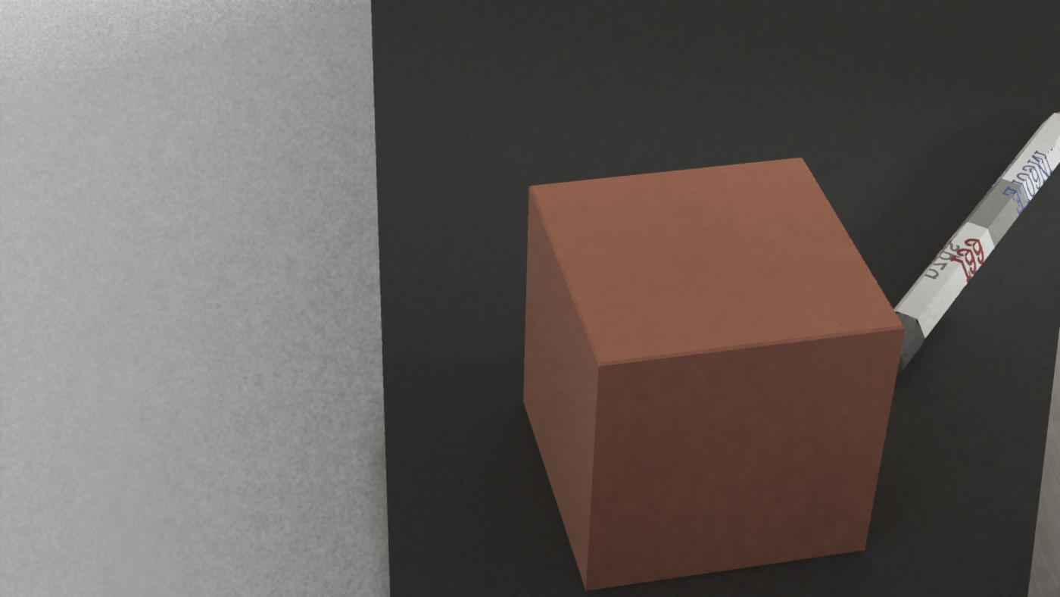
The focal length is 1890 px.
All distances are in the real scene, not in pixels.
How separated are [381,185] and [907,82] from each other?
5.57 inches

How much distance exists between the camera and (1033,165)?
0.440m

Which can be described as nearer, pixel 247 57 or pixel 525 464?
pixel 247 57

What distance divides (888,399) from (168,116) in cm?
16.9

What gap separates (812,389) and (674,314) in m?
0.027

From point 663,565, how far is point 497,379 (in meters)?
0.064

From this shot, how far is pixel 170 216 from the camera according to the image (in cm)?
20.2

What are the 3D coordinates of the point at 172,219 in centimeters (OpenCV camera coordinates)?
(-3.8, -0.8, 20.3)

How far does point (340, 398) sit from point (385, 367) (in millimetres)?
142

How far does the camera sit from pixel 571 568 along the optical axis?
0.345 m

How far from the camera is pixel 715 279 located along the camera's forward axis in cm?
32.7

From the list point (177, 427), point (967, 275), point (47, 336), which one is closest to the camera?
point (47, 336)

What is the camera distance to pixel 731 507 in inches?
13.21

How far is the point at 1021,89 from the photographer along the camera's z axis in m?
0.484

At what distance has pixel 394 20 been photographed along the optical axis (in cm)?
50.5

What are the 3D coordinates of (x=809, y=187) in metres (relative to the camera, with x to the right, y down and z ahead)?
(0.052, -0.021, 0.351)

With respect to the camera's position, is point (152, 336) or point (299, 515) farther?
point (299, 515)

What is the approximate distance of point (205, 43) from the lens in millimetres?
197

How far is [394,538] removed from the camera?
35.1cm

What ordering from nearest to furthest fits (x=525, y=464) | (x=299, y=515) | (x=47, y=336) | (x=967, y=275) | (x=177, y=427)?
1. (x=47, y=336)
2. (x=177, y=427)
3. (x=299, y=515)
4. (x=525, y=464)
5. (x=967, y=275)

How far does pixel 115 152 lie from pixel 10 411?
0.028 metres

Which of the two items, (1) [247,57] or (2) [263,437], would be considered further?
(2) [263,437]

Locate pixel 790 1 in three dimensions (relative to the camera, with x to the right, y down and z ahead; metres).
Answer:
(0.071, -0.082, 0.519)
